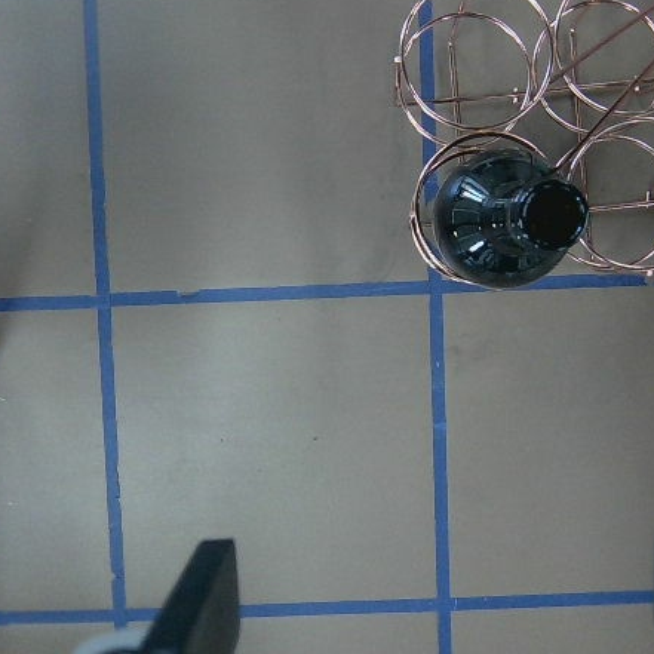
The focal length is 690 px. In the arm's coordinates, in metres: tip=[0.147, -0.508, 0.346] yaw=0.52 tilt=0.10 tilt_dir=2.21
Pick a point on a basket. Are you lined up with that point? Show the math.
Basket: pixel (610, 83)
Spot straight below the gripper: (415, 380)
Error right in the picture ≈ 0.144 m
Error up in the picture ≈ 0.214 m
Picture right, in the arm's axes = (cos(yaw), sin(yaw)) = (cos(0.52), sin(0.52)) = (0.868, 0.497)
Picture up, in the arm's axes = (-sin(yaw), cos(yaw)) = (-0.497, 0.868)
Move = error right × picture right + error up × picture up = 0.144 × (0.868, 0.497) + 0.214 × (-0.497, 0.868) = (0.019, 0.257) m
New position = tip + move = (0.147, -0.508) + (0.019, 0.257) = (0.166, -0.251) m
Distance to move = √(0.019² + 0.257²) = 0.258 m
Lined up (within 0.02 m)? 0.258 ≥ 0.02, so no
